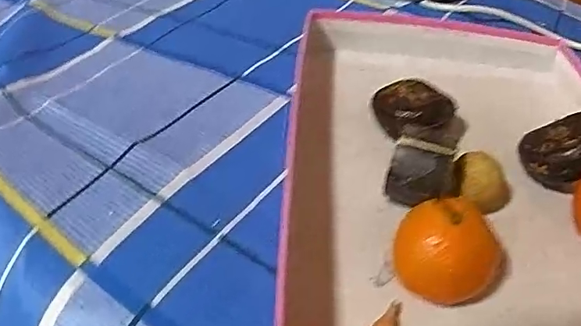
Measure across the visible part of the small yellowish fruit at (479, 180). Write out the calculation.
Physical span ~ 3.1 cm
Opposite edges: (468, 152), (493, 212)
Span in pixels = sqrt((493 - 468)**2 + (212 - 152)**2) = 65 px
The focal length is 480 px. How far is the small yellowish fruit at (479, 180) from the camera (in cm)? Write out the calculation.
Distance from the camera = focal length * physical span / span in pixels = 480 * 3.1 / 65 = 22.9 cm
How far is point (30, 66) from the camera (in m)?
0.299
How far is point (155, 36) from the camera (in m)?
0.341
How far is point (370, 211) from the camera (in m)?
0.220
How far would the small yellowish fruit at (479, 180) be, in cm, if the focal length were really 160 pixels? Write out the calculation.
Distance from the camera = focal length * physical span / span in pixels = 160 * 3.1 / 65 = 7.6 cm
